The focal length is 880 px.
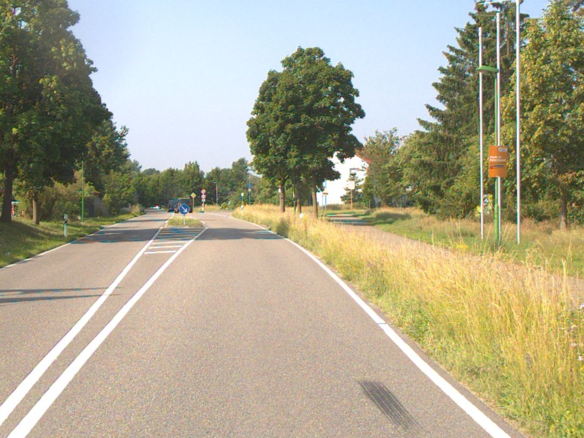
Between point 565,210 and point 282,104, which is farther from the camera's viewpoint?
point 282,104

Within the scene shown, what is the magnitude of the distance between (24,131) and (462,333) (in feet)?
89.7

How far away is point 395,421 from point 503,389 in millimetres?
1397

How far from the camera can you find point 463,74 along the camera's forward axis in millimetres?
66104

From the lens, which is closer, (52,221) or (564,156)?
(564,156)

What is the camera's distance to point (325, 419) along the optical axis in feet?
20.6

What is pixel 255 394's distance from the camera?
7.13 m

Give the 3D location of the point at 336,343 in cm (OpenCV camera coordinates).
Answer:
(49, 131, 988)

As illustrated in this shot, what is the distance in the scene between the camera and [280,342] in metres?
9.79

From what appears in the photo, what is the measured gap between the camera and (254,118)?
53380 millimetres

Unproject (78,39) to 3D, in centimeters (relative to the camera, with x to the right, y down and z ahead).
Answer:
(-958, -772, 3904)

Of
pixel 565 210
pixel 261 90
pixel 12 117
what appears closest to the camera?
pixel 12 117

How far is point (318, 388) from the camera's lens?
7377mm

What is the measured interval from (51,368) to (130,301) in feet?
17.5

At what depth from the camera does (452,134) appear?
6449cm

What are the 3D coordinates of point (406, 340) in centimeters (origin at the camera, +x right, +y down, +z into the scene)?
(129, 132, 1020)

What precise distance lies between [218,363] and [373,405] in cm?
197

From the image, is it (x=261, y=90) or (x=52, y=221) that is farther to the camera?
(x=261, y=90)

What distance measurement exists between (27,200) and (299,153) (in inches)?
626

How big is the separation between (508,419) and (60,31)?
31819 millimetres

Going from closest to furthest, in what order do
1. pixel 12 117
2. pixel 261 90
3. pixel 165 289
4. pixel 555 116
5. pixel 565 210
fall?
pixel 165 289
pixel 555 116
pixel 12 117
pixel 565 210
pixel 261 90

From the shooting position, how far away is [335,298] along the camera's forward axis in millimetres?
14388

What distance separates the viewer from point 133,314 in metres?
11.8
